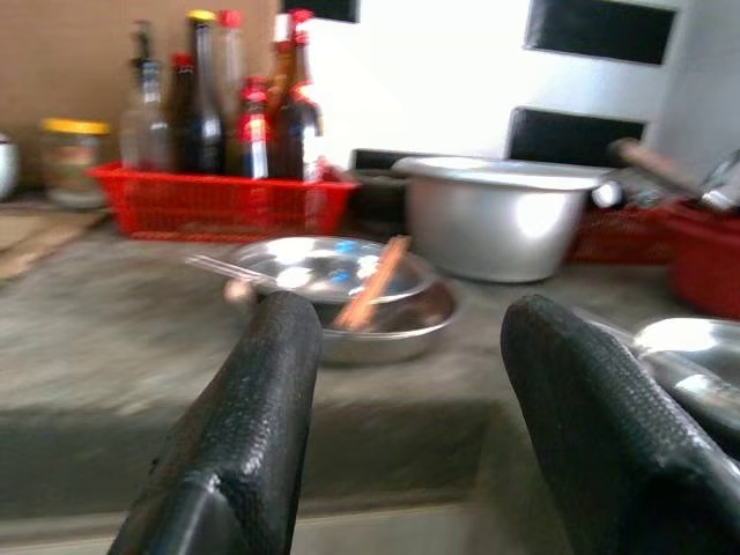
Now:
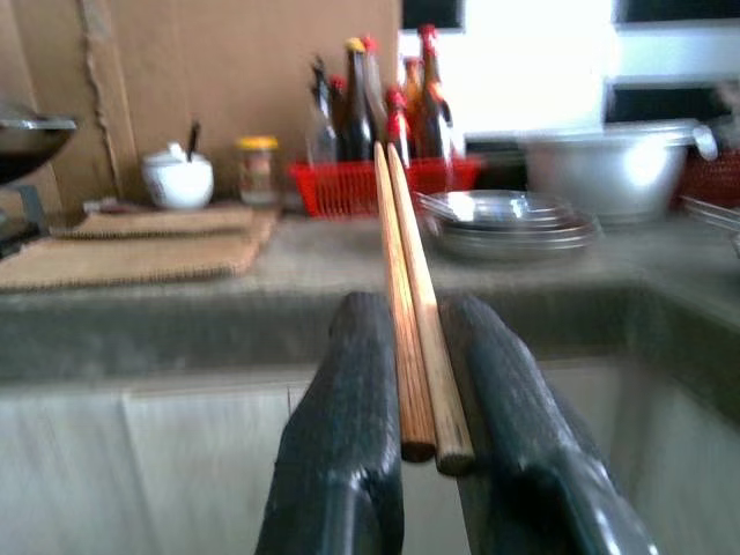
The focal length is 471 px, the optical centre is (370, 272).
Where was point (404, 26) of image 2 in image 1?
[285, 8]
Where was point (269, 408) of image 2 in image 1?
out of view
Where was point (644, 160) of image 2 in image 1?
[537, 210]
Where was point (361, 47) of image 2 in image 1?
[211, 20]
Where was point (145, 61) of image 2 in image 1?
out of view
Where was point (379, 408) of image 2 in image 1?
on the gripper
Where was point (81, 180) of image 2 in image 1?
out of view
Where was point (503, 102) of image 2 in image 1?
[399, 115]
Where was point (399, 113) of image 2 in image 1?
[256, 113]
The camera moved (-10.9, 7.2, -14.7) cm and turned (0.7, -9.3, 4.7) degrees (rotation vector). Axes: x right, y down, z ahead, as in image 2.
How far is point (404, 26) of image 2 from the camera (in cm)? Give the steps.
Match in image 1: (285, 8)
Lens distortion: small
With the camera's turn undone = (285, 8) rotated by (-0.7, 9.3, -4.7) degrees = (342, 25)
Disparity in x = 342 - 404 = -62 px
Pixels from centre = 342 - 370 = -28 px
Depth = (focal length * move right - pixels from centre * move ahead) / disparity = (471 * (-10.9) - (-28) * (-14.7)) / (-62) = (-5133.9 - 411.6) / (-62) = -5545.5 / (-62) = 89.4 cm
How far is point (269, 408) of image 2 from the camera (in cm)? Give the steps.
Match in image 1: out of view, so can't triangulate
Depth ≈ 45.0 cm
